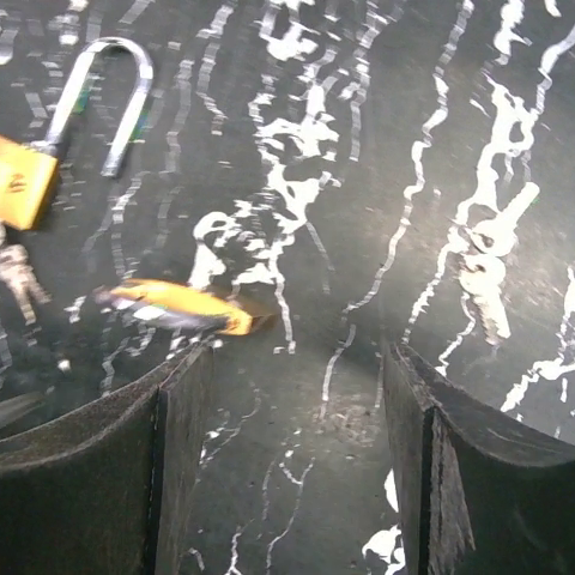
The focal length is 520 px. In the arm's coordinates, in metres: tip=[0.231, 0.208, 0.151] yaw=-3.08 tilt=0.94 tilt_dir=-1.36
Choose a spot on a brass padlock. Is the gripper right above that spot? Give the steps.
Brass padlock: at (2, 179)
Going straight down, the gripper lands at: (356, 337)
Offset right in the image ≈ -0.207 m
Offset up in the image ≈ 0.094 m
Image right, in the arm's axes = (cos(yaw), sin(yaw)) = (cos(-3.08), sin(-3.08)) = (-0.998, -0.062)
Image up, in the arm's axes = (-sin(yaw), cos(yaw)) = (0.062, -0.998)
Move = offset right · image right + offset up · image up = -0.207 · (-0.998, -0.062) + 0.094 · (0.062, -0.998) = (0.212, -0.081) m
New position = tip + move = (0.231, 0.208) + (0.212, -0.081) = (0.443, 0.127) m
Distance to move = √(0.212² + (-0.081)²) = 0.227 m
Lined up (within 0.02 m)? 0.227 ≥ 0.02, so no
